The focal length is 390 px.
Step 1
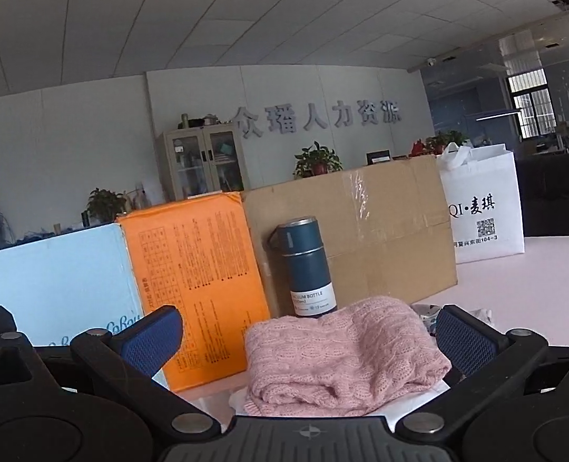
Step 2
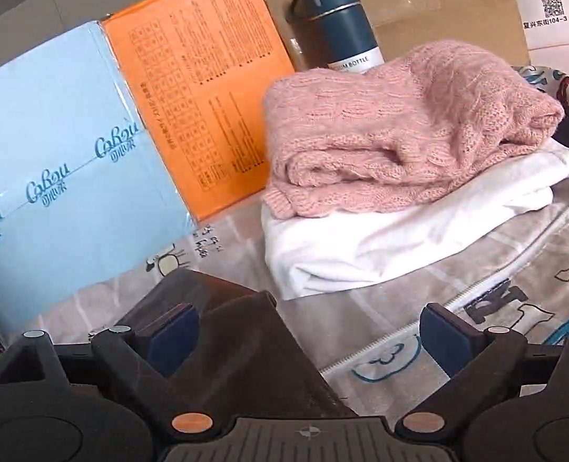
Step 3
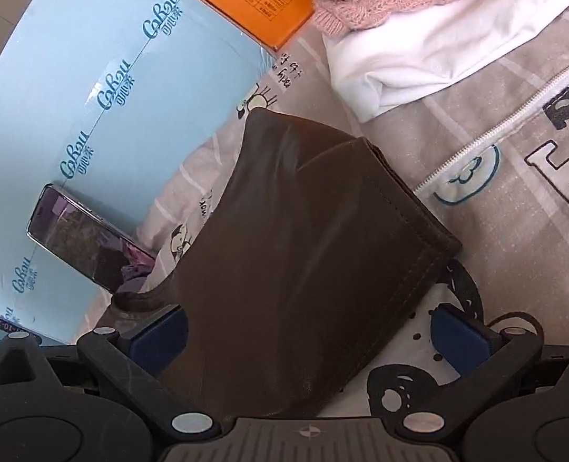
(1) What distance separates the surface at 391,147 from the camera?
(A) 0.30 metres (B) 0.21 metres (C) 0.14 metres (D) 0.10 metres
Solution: B
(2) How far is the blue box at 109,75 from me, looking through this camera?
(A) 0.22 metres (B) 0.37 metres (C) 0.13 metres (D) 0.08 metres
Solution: B
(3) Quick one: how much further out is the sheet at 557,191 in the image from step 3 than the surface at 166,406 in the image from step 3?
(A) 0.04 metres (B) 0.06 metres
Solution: B
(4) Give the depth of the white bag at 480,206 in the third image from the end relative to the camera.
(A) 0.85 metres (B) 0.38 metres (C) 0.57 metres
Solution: A
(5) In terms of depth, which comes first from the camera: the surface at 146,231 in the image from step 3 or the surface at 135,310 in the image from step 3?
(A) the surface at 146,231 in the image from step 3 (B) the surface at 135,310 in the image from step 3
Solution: B
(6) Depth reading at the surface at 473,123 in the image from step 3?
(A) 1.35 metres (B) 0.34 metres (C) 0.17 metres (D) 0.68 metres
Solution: C
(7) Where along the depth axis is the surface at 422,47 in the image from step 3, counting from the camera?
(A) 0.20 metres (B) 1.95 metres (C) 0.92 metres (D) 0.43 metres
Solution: A
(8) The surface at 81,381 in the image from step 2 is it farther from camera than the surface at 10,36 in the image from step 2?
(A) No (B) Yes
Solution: A
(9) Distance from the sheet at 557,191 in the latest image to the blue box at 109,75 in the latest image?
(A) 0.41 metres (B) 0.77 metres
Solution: A
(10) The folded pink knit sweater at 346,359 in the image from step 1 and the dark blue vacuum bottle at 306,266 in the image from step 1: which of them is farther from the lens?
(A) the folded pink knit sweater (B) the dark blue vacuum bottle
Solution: B
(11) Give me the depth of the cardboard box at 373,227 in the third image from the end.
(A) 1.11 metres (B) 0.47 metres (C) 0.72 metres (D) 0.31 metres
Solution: C
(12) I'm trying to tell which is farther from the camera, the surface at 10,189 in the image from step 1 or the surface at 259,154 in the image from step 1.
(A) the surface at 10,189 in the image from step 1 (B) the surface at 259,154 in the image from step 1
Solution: B
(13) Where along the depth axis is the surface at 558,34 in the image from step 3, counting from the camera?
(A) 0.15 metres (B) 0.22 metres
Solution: A
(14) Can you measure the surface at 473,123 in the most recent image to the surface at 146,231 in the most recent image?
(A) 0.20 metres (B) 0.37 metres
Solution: B
